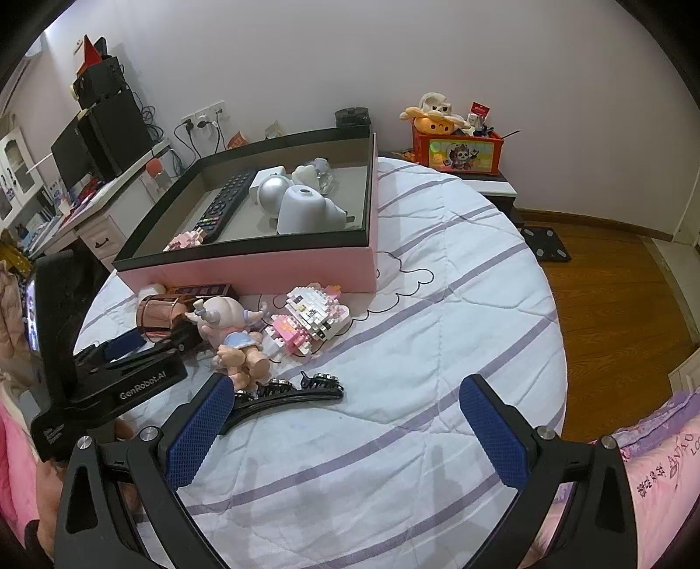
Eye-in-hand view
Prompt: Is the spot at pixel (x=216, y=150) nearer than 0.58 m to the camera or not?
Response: no

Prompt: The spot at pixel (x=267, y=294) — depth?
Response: Maybe 0.223 m.

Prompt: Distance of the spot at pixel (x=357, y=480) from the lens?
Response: 0.127 m or so.

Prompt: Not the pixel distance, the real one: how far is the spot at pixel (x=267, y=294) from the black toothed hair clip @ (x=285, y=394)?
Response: Somewhere around 0.095 m.

